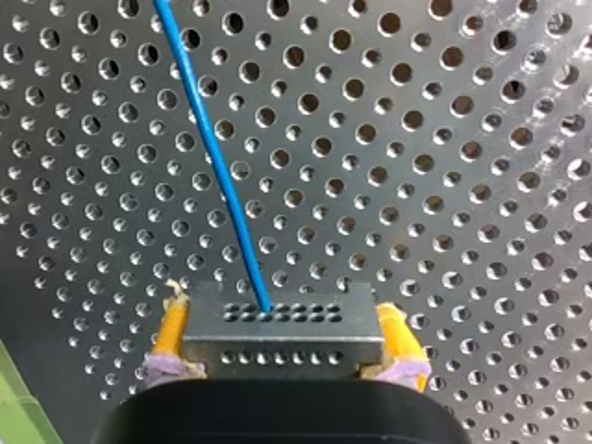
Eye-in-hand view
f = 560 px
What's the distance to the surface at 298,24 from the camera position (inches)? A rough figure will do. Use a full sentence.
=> Measured from the camera, the surface at 298,24 is 9 in away.
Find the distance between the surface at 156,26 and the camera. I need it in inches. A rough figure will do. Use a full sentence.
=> Seen from the camera, the surface at 156,26 lies at a depth of 9 in.
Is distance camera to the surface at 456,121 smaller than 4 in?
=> No.
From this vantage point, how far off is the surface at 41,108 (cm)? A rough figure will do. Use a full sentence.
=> The estimated depth of the surface at 41,108 from the camera is 26 cm.
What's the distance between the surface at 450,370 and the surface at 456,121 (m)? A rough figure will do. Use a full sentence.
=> The 3D distance between the surface at 450,370 and the surface at 456,121 comes to 0.13 m.
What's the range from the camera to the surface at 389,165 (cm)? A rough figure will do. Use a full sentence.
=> From the lens, the surface at 389,165 is about 25 cm away.
